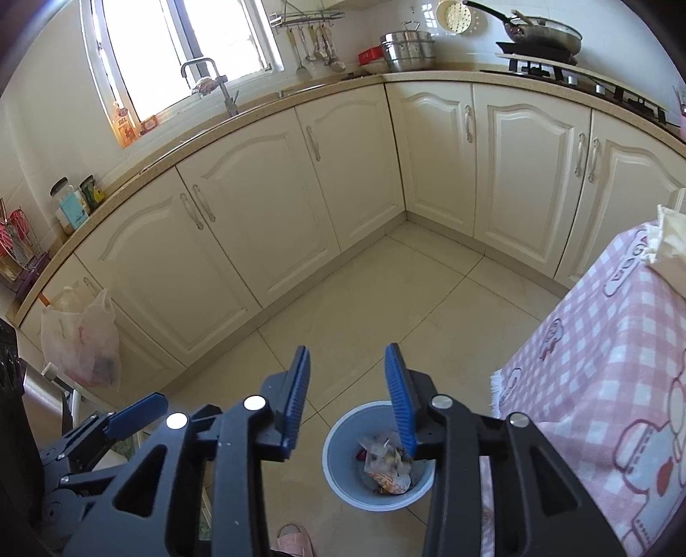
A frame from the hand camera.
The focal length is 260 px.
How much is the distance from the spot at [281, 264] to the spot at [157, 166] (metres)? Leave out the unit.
0.604
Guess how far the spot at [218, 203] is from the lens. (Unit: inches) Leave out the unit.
29.1
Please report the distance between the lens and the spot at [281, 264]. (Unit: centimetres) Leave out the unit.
102.1
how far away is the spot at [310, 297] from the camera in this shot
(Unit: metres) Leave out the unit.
1.156
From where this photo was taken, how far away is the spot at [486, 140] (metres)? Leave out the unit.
0.711
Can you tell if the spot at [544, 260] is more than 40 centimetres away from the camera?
yes
